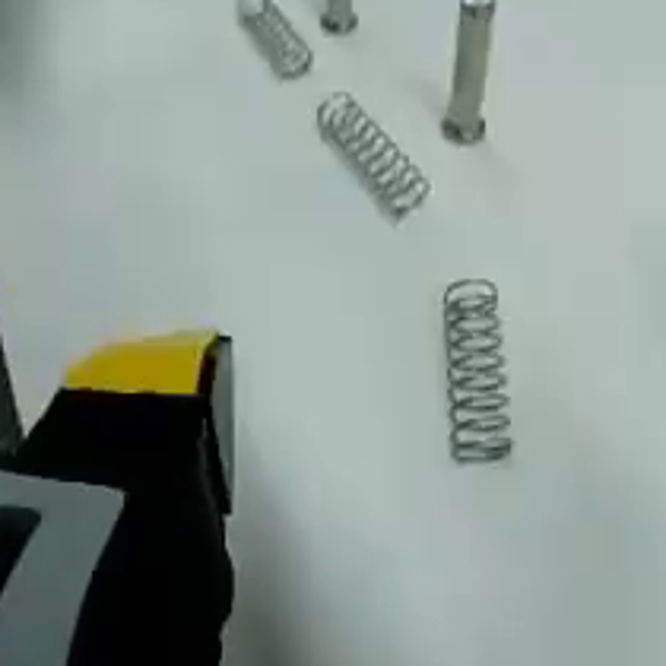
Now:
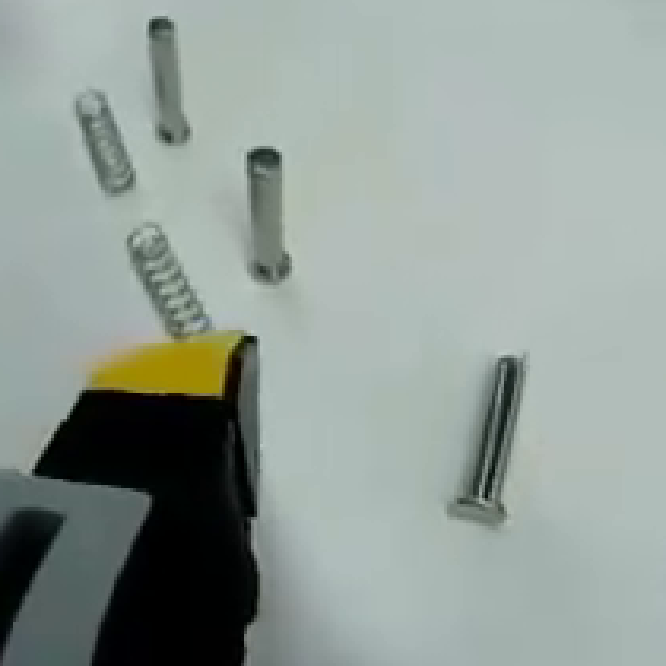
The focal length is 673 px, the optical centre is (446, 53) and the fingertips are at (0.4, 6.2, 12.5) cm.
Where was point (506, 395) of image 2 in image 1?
out of view
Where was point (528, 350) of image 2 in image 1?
out of view
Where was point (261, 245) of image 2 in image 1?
[458, 106]
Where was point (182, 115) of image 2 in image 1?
[349, 5]
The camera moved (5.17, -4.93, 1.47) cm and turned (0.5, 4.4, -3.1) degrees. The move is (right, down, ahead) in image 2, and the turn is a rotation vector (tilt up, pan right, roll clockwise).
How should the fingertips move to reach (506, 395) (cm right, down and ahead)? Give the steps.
Same point in image 1: out of view, so can't triangulate
Depth ≈ 20.5 cm
Right of the camera ≈ 2.0 cm
Down from the camera ≈ 11.5 cm
Offset = (right, down, depth) − fingertips = (2.0, 11.5, 20.5) − (0.4, 6.2, 12.5) = (1.6, 5.3, 8.0) cm
Would closing now pinch that exact spot? no
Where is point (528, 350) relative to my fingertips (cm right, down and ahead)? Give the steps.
Same point in image 1: out of view, so can't triangulate
Depth ≈ 22.5 cm
Right of the camera ≈ 2.9 cm
Down from the camera ≈ 10.7 cm
Offset = (right, down, depth) − fingertips = (2.9, 10.7, 22.5) − (0.4, 6.2, 12.5) = (2.5, 4.5, 10.0) cm
Would closing now pinch that exact spot? no
